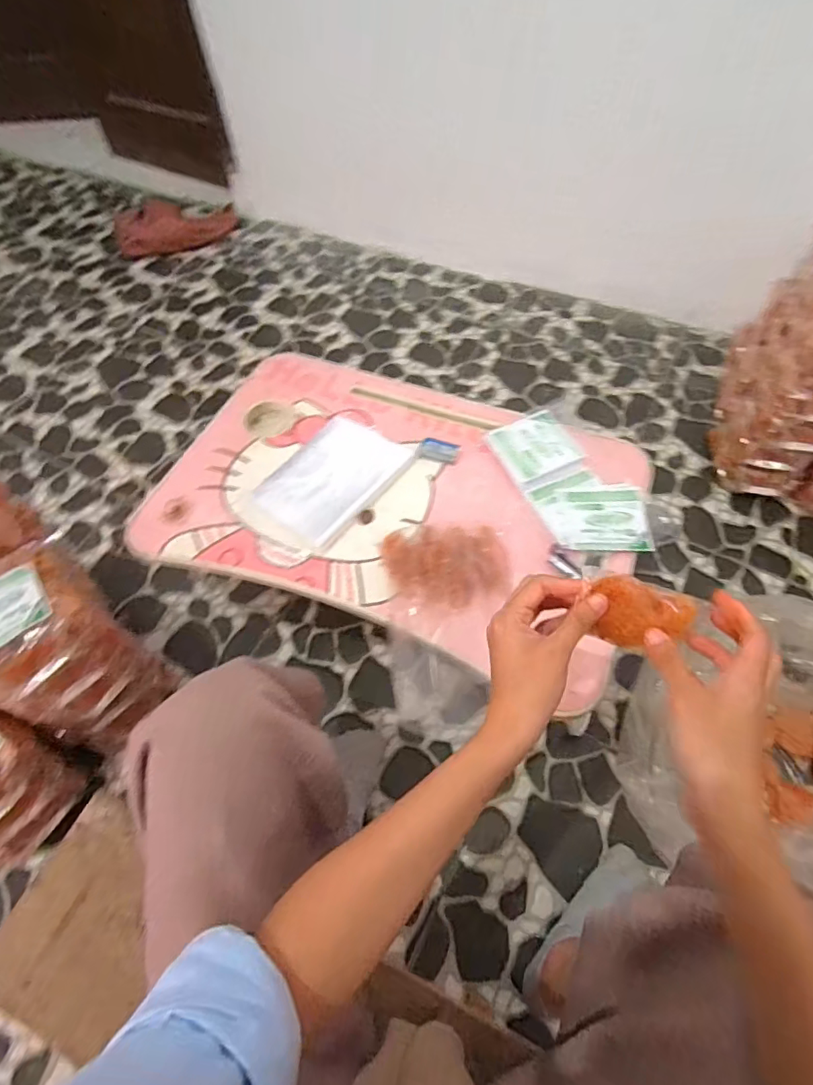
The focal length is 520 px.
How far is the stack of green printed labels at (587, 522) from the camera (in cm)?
64.1
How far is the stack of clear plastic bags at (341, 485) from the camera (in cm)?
69.5
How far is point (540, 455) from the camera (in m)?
0.688
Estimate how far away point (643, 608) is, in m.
0.347
